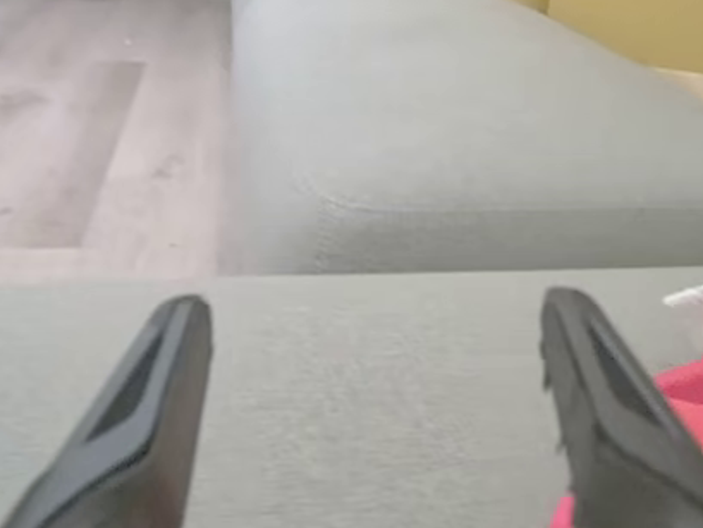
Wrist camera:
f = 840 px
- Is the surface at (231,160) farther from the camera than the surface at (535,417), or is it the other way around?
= surface at (231,160)
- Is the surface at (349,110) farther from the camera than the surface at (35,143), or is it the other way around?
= surface at (35,143)
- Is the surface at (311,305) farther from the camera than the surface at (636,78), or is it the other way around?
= surface at (636,78)
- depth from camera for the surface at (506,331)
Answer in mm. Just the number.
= 432
